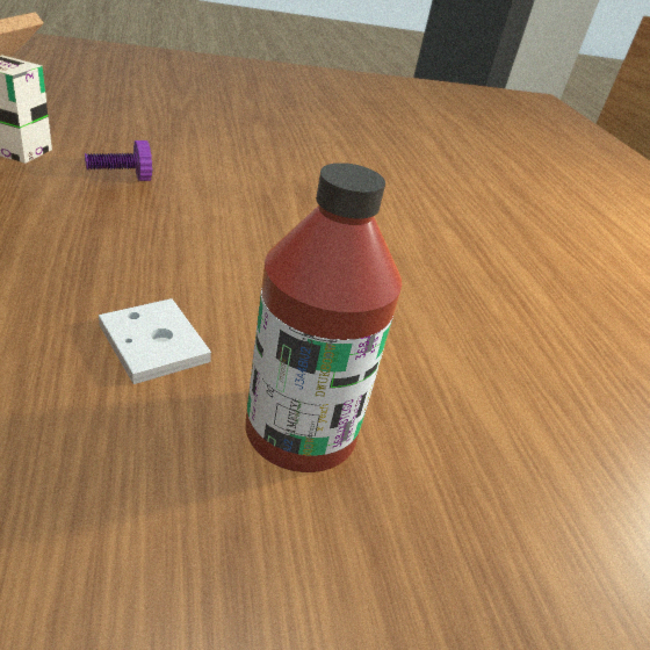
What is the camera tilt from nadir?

53°

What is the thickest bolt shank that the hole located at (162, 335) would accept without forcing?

1.4 cm

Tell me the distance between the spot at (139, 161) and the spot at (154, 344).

24.9 cm

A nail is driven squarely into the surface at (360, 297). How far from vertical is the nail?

56°

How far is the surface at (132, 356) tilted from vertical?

89°

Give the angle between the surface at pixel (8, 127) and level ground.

90°

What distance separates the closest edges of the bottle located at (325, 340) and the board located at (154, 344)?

4.5 cm

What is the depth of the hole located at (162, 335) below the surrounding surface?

0.8 cm

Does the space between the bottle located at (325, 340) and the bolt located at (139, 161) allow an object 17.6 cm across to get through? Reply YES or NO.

YES

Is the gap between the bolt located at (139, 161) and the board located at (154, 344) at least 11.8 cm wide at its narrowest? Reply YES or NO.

YES

